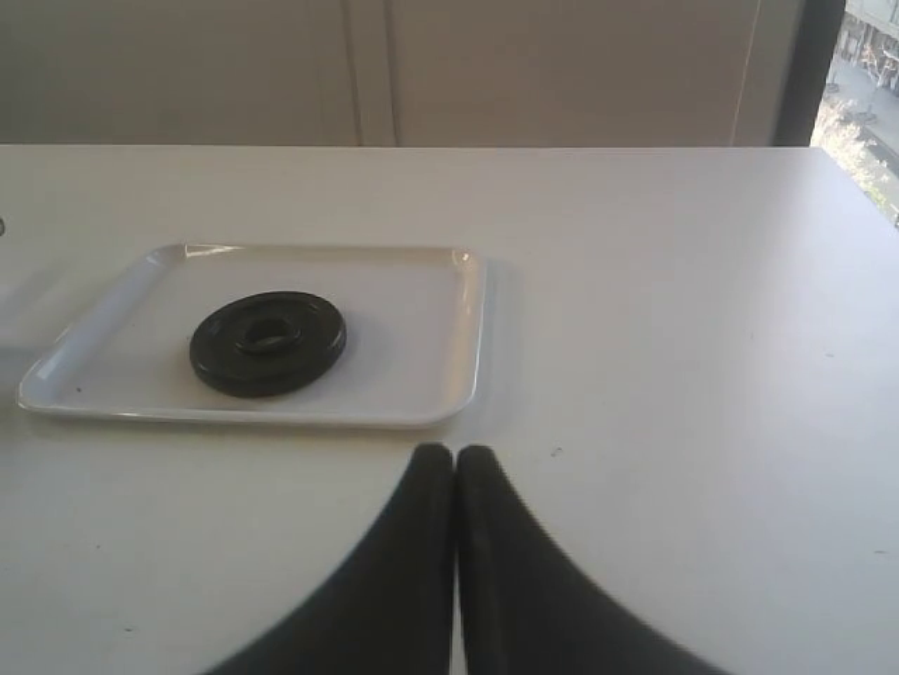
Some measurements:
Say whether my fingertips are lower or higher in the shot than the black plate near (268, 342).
In the shot, the fingertips appear lower than the black plate near (268, 342).
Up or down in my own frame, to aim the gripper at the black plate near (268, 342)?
In the gripper's frame, the vertical direction toward the black plate near (268, 342) is down.
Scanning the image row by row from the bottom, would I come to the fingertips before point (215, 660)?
No.
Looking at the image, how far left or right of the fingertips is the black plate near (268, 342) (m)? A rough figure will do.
The side offset from the fingertips to the black plate near (268, 342) works out to 0.11 metres to the left.
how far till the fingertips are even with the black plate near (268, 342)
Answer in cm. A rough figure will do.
Along the tool axis, the black plate near (268, 342) sits beyond the tool tip by 30 centimetres.
